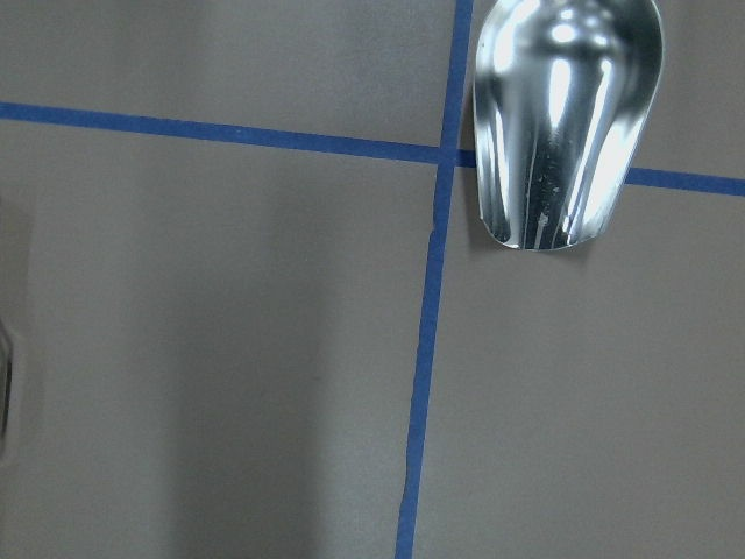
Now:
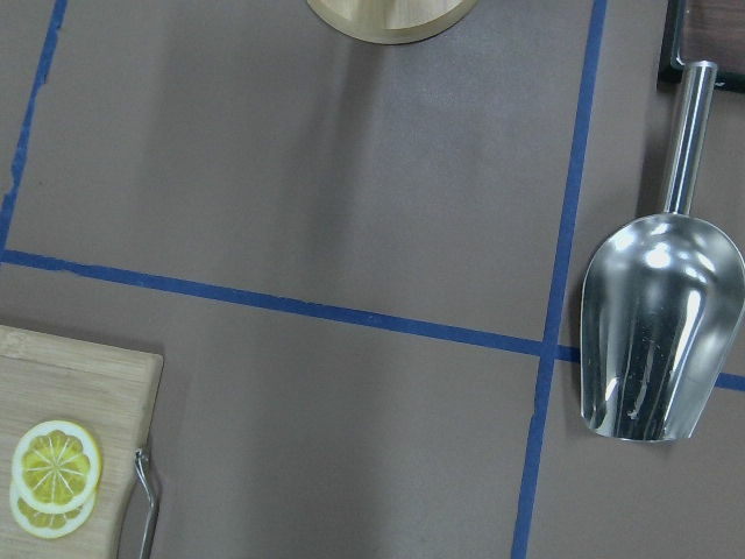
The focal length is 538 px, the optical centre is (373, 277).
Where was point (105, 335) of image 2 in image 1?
out of view
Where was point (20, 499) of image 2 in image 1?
out of view
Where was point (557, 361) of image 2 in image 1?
[457, 168]
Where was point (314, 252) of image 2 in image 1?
[167, 59]
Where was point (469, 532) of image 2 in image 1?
[367, 366]
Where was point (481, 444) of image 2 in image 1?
[375, 268]
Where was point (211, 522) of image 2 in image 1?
[73, 379]
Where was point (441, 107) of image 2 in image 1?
out of view
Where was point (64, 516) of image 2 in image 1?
out of view
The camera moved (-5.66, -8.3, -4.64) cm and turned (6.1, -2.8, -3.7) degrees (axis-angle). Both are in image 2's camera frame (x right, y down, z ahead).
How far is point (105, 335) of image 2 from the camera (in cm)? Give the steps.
Match in image 1: out of view, so can't triangulate
Depth by eye ≈ 38.2 cm
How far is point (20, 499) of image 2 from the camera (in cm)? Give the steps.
Match in image 1: out of view, so can't triangulate
Depth by eye ≈ 35.3 cm
